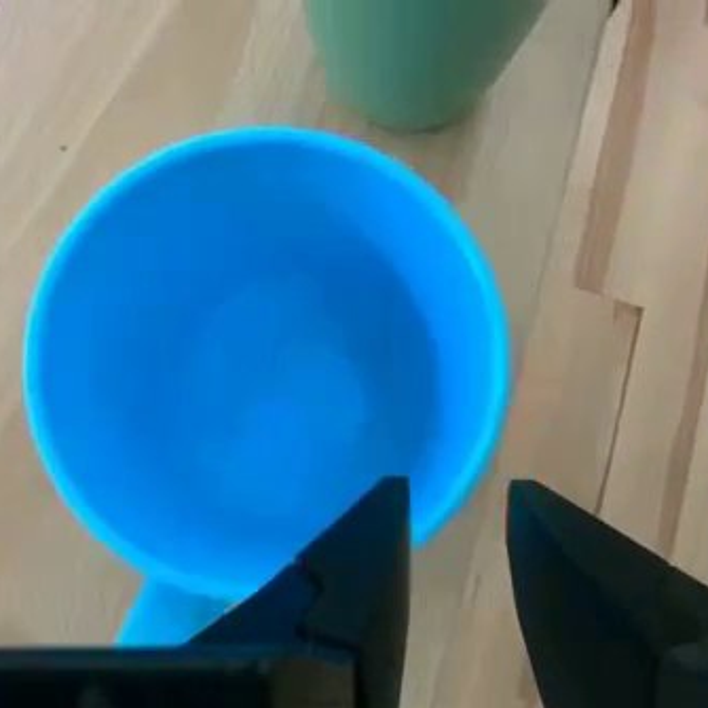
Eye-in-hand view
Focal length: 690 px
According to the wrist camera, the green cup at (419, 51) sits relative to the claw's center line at 0.076 meters up.
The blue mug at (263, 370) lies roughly 0.099 meters from the fingertips.
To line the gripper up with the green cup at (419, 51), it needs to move 0.005 meters left.
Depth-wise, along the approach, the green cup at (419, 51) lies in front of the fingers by 0.094 meters.
